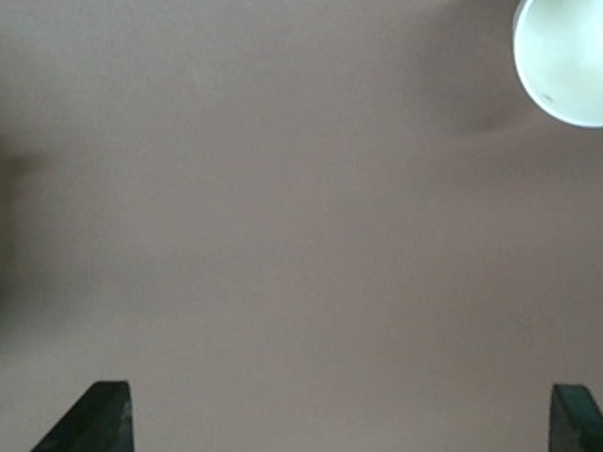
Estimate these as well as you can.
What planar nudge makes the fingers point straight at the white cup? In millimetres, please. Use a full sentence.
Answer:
In the plane normal to the approach direction, the tool must move to align with the white cup by 129 mm right and 111 mm up.
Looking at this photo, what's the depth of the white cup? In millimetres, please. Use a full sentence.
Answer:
The image puts the white cup at a depth of 391 mm.
